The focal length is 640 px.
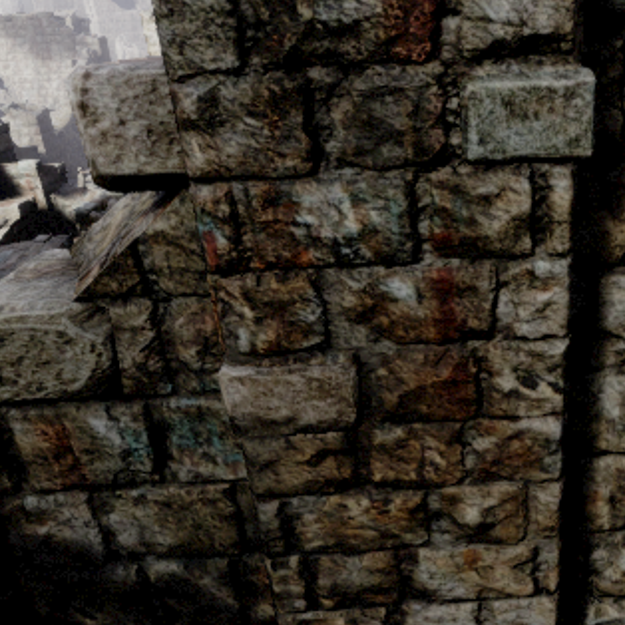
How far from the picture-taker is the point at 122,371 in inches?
116

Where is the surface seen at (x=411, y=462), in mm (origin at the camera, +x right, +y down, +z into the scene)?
(409, 605, 2580)

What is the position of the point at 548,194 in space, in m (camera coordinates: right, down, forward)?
(0.80, -0.40, 2.04)

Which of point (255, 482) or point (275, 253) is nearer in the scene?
point (275, 253)

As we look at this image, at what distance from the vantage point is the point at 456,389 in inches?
94.8

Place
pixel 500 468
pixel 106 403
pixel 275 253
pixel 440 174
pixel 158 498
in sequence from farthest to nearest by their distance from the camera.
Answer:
pixel 158 498, pixel 106 403, pixel 500 468, pixel 275 253, pixel 440 174

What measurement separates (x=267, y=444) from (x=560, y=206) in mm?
1449

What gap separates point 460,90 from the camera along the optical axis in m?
1.92

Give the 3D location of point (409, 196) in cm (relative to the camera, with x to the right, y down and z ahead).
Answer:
(33, -39, 210)

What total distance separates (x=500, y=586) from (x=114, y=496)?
72.6 inches

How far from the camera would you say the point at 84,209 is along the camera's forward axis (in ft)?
40.7

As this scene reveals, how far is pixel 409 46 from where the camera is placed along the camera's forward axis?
74.7 inches

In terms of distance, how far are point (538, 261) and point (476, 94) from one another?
2.06ft

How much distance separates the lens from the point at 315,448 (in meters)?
2.60

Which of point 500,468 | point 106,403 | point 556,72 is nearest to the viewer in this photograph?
point 556,72

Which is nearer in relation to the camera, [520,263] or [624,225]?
[520,263]

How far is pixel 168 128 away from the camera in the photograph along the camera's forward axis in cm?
242

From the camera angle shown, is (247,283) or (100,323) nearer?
(247,283)

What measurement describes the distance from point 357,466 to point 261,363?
59 cm

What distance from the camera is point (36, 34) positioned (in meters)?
39.0

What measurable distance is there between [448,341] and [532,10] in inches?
45.5

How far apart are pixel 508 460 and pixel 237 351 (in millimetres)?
1161

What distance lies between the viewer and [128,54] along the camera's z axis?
81532 mm
